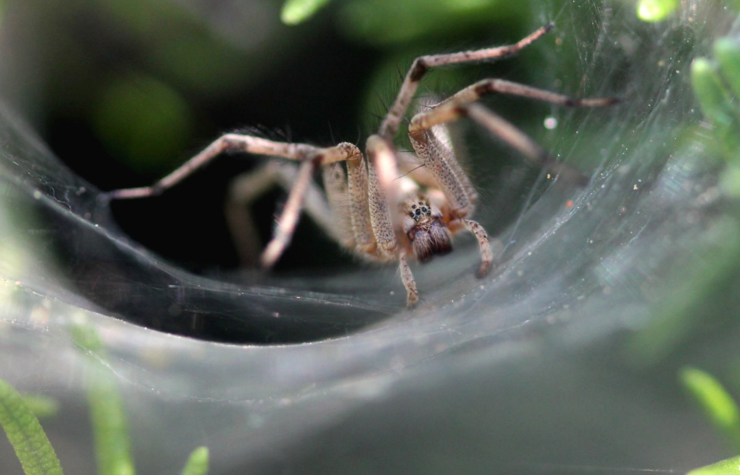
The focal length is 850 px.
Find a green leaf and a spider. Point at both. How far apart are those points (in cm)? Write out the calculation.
Green leaf: at (710, 90), depth ≈ 5.5 cm
Spider: at (386, 175), depth ≈ 6.7 cm
Difference across the image ≈ 2.1 cm
Depth difference = 6.7 - 5.5 = 1.2 cm
Straight-line distance = √(difference across the image² + depth difference²) = √(2.1² + 1.2²) = 2.4 cm
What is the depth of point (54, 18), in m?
0.07
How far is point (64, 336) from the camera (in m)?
0.06
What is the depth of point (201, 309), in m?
0.06
